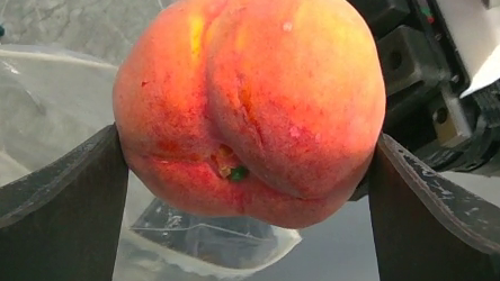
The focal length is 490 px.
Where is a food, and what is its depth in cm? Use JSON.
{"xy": [249, 87], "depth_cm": 11.2}
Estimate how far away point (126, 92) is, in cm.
12.3
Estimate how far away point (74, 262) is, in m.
0.101
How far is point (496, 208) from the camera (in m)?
0.088
